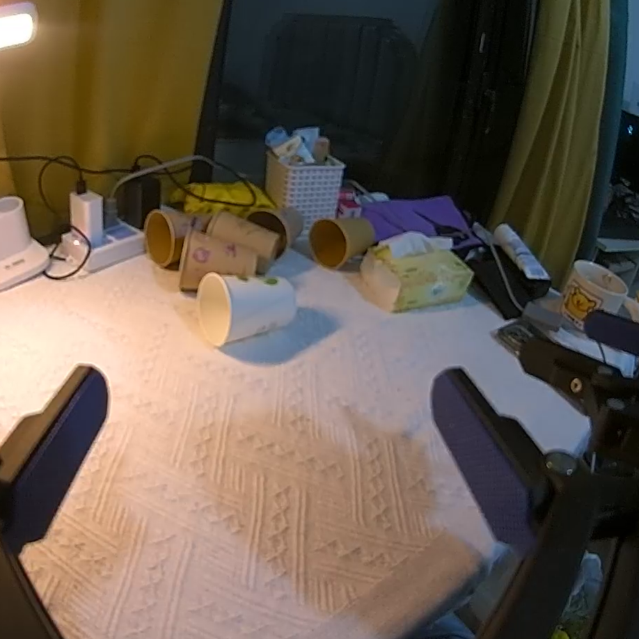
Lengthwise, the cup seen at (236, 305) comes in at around 9.8 cm.
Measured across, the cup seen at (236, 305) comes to 5.7 cm.
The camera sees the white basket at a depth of 63.2 cm.
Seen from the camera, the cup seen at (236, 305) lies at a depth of 38.3 cm.
